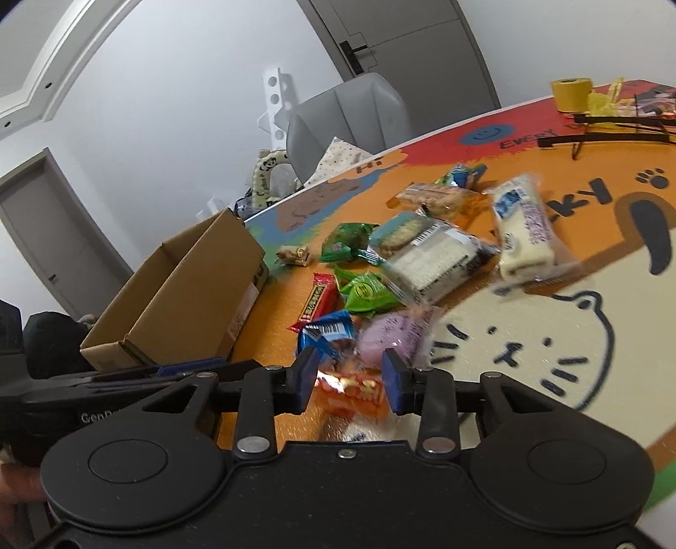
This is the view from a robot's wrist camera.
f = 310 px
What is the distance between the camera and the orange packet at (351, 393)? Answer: 0.172 m
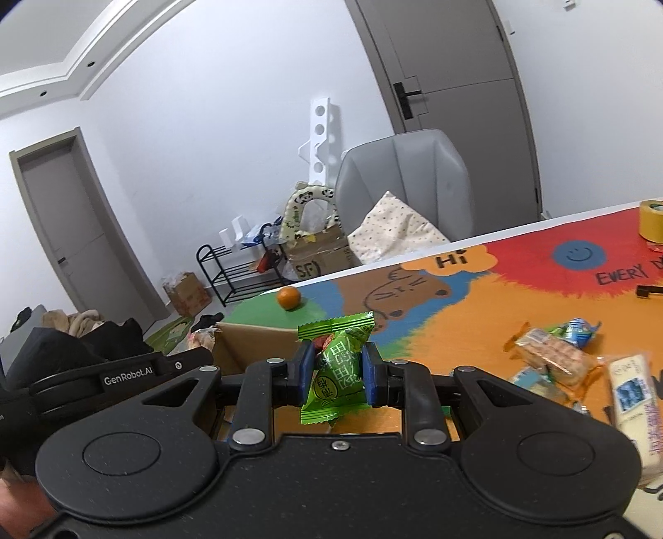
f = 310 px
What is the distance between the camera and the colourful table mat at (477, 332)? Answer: 0.340 m
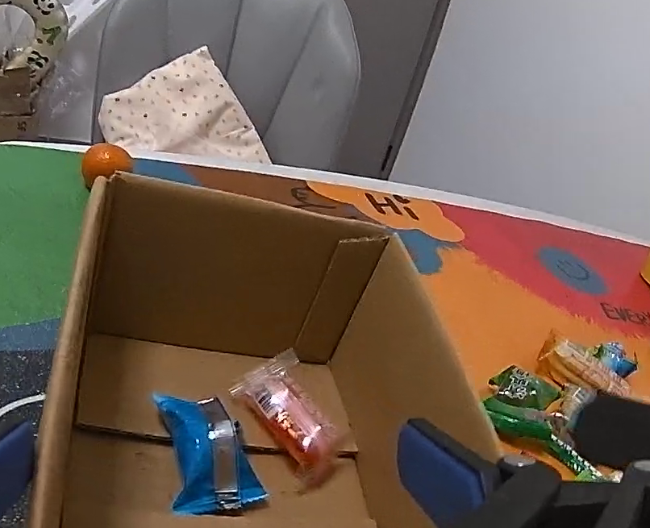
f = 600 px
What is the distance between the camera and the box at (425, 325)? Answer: 0.270 m
